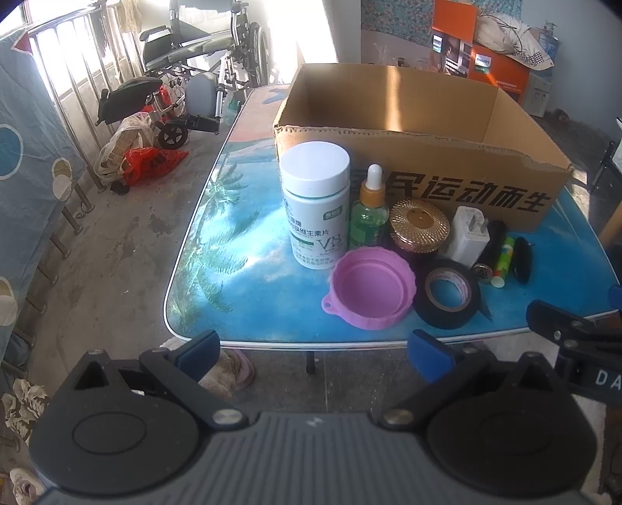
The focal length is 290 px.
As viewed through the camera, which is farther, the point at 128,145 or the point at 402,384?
the point at 128,145

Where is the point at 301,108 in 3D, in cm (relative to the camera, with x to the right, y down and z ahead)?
(-1.6, -20.9, 34.8)

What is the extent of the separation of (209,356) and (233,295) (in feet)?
0.51

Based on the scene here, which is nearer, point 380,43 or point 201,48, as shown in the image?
point 201,48

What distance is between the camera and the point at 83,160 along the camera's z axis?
1.06 metres

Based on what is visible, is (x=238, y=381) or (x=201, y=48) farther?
(x=201, y=48)

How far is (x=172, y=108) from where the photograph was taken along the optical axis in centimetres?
134.4

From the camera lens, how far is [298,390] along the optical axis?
0.68 m

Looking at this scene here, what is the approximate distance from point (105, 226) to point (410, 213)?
1.34 m

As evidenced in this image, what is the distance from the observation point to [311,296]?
10.49 inches

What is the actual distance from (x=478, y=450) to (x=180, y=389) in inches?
2.95

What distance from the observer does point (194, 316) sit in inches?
10.24

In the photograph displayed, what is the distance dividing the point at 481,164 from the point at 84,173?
1740 millimetres

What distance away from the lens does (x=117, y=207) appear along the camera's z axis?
1.15 meters

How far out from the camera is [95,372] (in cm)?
7.3

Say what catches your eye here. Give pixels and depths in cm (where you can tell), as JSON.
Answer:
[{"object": "wheelchair", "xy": [194, 70]}, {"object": "green dropper bottle", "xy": [369, 210], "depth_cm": 24.0}, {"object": "white vitamin bottle", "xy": [317, 206], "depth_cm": 21.2}, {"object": "pink lid", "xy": [371, 288], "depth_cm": 26.2}, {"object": "white charger", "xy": [469, 235], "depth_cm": 23.8}, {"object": "gold-lidded jar", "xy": [419, 225], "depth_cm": 25.0}]

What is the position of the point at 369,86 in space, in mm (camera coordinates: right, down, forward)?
(85, -272, 376)

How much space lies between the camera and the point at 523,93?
111.0 centimetres
